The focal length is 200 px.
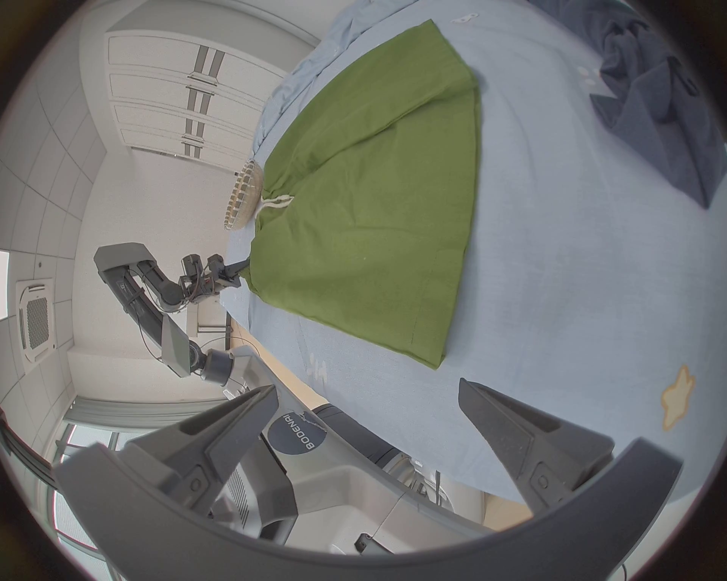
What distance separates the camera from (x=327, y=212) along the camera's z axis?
24.1 cm

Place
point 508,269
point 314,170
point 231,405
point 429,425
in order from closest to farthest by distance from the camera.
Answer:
1. point 231,405
2. point 508,269
3. point 429,425
4. point 314,170

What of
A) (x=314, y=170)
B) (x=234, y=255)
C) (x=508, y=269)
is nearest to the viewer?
(x=508, y=269)

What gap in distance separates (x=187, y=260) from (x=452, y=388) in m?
0.603

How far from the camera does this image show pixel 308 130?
292 mm

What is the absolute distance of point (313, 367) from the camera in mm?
242

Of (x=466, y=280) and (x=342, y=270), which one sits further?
(x=342, y=270)

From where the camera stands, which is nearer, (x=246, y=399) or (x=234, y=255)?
(x=246, y=399)

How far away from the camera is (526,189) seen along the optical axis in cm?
9.7

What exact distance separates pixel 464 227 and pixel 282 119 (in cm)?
96.5

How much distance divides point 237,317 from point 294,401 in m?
0.483

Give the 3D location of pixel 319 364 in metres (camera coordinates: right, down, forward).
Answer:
(-0.054, 0.092, 0.234)

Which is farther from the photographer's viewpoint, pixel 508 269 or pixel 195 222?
pixel 195 222

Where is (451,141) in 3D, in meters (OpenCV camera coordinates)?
(0.076, -0.128, 0.133)

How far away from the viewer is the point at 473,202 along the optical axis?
0.124 m

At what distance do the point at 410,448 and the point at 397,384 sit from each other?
0.059 meters

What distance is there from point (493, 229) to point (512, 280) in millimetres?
37

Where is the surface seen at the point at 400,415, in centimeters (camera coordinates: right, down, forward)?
(3.3, 10.5, 14.8)

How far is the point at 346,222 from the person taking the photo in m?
0.220

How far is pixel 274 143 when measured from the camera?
62.6cm

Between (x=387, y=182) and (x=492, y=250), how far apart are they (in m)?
0.123

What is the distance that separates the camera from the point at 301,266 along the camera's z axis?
0.281 m

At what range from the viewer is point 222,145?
1419mm
